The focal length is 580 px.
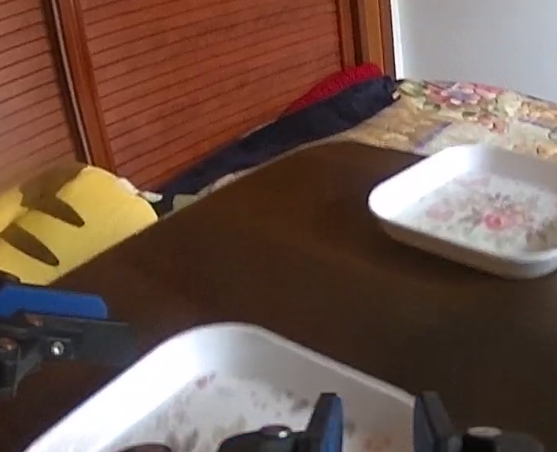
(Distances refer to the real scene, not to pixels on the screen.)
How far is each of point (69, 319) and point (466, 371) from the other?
0.18 m

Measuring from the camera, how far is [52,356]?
203 millimetres

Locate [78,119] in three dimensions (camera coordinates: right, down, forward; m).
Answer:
(-0.329, -0.175, 0.905)

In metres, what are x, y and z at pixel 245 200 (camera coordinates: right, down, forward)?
(-0.027, -0.020, 0.475)

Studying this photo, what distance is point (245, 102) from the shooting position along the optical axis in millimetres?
1159

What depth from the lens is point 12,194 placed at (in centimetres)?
70.0

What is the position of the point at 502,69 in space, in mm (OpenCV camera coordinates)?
(823, -607, 2044)

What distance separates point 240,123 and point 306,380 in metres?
0.96

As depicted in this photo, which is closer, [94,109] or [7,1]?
[7,1]

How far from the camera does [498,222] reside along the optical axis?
371 millimetres

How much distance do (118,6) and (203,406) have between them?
82.2 cm

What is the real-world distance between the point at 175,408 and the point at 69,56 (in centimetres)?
75.2

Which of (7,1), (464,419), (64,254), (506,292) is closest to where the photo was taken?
(464,419)

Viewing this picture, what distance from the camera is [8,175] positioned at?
86.6 centimetres

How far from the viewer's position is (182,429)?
24.6 cm

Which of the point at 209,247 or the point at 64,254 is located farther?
the point at 64,254

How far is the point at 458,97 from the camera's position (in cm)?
132.5

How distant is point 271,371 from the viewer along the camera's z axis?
258mm

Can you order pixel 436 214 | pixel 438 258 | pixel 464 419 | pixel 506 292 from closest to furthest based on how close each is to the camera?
pixel 464 419, pixel 506 292, pixel 438 258, pixel 436 214

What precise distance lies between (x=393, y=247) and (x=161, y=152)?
741mm

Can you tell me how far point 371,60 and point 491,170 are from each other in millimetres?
1023

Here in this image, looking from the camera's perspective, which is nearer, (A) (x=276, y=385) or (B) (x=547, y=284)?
(A) (x=276, y=385)

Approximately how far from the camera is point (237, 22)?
109.2 cm
